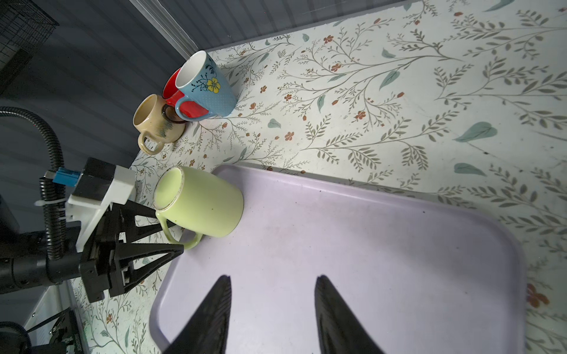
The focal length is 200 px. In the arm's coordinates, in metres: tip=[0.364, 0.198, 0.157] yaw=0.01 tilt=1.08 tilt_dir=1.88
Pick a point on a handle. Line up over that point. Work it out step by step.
Handle: pixel (187, 245)
Where the gripper would land: (338, 291)
Error right in the picture ≈ -0.216 m
Error up in the picture ≈ 0.062 m
Picture right, in the arm's axes = (cos(yaw), sin(yaw)) = (cos(0.01), sin(0.01)) = (1.000, 0.010)
Picture up, in the arm's axes = (-sin(yaw), cos(yaw)) = (-0.010, 1.000)
Move = error right × picture right + error up × picture up = -0.216 × (1.000, 0.010) + 0.062 × (-0.010, 1.000) = (-0.217, 0.060) m
New position = tip + move = (0.364, 0.198) + (-0.217, 0.060) = (0.147, 0.258) m
Length of the move = √((-0.217)² + 0.060²) = 0.225 m
Lined up already (within 0.02 m)? 0.225 ≥ 0.02, so no
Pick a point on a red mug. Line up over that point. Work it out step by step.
Red mug: pixel (190, 108)
Where the gripper would land: (338, 291)
Error right in the picture ≈ -0.230 m
Error up in the picture ≈ 0.305 m
Picture right, in the arm's axes = (cos(yaw), sin(yaw)) = (cos(0.01), sin(0.01)) = (1.000, 0.010)
Picture up, in the arm's axes = (-sin(yaw), cos(yaw)) = (-0.010, 1.000)
Move = error right × picture right + error up × picture up = -0.230 × (1.000, 0.010) + 0.305 × (-0.010, 1.000) = (-0.233, 0.303) m
New position = tip + move = (0.364, 0.198) + (-0.233, 0.303) = (0.131, 0.501) m
Length of the move = √((-0.233)² + 0.303²) = 0.382 m
Lined up already (within 0.02 m)? 0.382 ≥ 0.02, so no
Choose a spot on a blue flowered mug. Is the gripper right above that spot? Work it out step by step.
Blue flowered mug: pixel (201, 81)
Where the gripper would land: (338, 291)
Error right in the picture ≈ -0.168 m
Error up in the picture ≈ 0.308 m
Picture right, in the arm's axes = (cos(yaw), sin(yaw)) = (cos(0.01), sin(0.01)) = (1.000, 0.010)
Picture up, in the arm's axes = (-sin(yaw), cos(yaw)) = (-0.010, 1.000)
Move = error right × picture right + error up × picture up = -0.168 × (1.000, 0.010) + 0.308 × (-0.010, 1.000) = (-0.171, 0.306) m
New position = tip + move = (0.364, 0.198) + (-0.171, 0.306) = (0.193, 0.504) m
Length of the move = √((-0.171)² + 0.306²) = 0.351 m
Lined up (within 0.02 m)? 0.351 ≥ 0.02, so no
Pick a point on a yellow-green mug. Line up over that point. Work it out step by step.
Yellow-green mug: pixel (198, 201)
Where the gripper would land: (338, 291)
Error right in the picture ≈ -0.140 m
Error up in the picture ≈ 0.093 m
Picture right, in the arm's axes = (cos(yaw), sin(yaw)) = (cos(0.01), sin(0.01)) = (1.000, 0.010)
Picture up, in the arm's axes = (-sin(yaw), cos(yaw)) = (-0.010, 1.000)
Move = error right × picture right + error up × picture up = -0.140 × (1.000, 0.010) + 0.093 × (-0.010, 1.000) = (-0.141, 0.092) m
New position = tip + move = (0.364, 0.198) + (-0.141, 0.092) = (0.223, 0.290) m
Length of the move = √((-0.141)² + 0.092²) = 0.168 m
Lined up already (within 0.02 m)? 0.168 ≥ 0.02, so no
